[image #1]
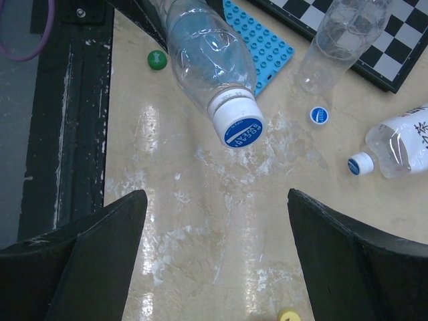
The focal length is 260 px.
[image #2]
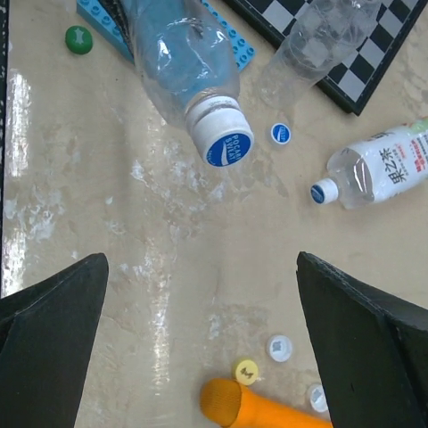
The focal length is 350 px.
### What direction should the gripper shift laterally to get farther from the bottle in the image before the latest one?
left

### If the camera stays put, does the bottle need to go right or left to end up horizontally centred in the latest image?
left

